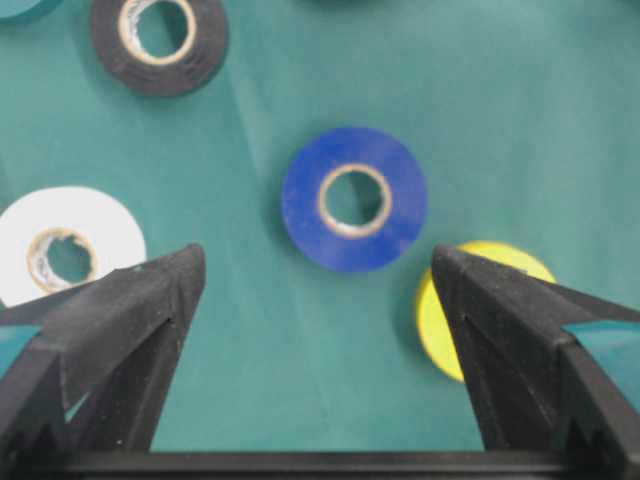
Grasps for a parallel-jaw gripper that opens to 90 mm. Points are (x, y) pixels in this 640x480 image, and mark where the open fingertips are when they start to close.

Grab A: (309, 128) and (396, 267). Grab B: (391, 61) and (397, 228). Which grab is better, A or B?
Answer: A

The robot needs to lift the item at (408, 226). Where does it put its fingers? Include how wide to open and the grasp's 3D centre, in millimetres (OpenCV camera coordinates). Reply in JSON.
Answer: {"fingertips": [[292, 257], [416, 141]], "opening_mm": 90, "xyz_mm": [22, -19, 339]}

